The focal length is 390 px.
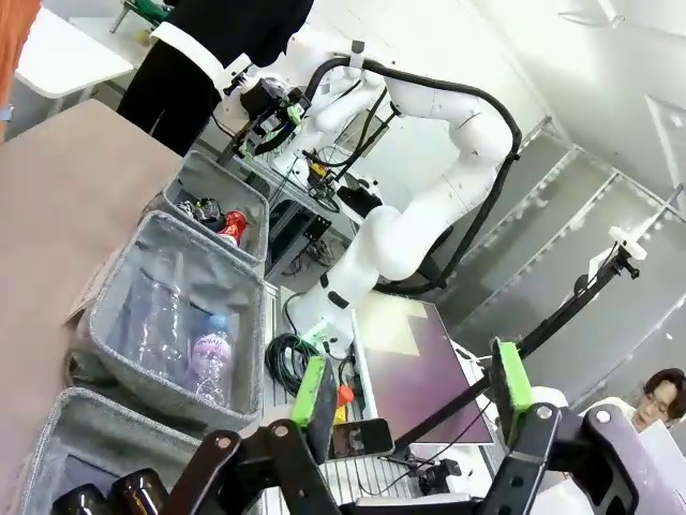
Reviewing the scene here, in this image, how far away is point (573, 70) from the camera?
7.570 feet

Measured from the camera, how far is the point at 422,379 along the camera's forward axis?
106.6cm

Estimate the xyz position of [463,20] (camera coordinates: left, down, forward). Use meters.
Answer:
(-0.996, -2.011, 2.681)

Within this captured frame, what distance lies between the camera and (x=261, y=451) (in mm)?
95

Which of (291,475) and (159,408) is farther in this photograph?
(159,408)

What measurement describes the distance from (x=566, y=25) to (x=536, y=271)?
189.4 centimetres

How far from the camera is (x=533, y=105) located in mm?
3236

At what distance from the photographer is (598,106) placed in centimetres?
240.2

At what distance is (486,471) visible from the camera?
35.21 inches

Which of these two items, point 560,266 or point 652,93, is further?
point 560,266

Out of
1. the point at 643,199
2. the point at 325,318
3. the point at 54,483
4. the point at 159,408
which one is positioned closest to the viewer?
the point at 54,483

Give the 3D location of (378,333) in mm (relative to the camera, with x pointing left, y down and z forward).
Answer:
(-107, 211, 1163)

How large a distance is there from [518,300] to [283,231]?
1892 mm

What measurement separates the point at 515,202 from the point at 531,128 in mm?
813

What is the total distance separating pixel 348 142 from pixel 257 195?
6.083 ft

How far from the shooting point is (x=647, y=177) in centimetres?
240.5

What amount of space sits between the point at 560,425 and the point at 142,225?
53.8 centimetres

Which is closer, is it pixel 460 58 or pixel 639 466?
pixel 639 466

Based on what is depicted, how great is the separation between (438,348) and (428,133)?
248.1cm

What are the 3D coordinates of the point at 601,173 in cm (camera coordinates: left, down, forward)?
(-224.9, -78.5, 279.9)

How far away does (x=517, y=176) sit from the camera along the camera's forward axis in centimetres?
350.6

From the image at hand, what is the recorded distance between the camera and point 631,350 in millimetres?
2020

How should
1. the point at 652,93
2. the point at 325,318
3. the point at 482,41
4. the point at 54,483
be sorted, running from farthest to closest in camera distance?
the point at 482,41 → the point at 652,93 → the point at 325,318 → the point at 54,483
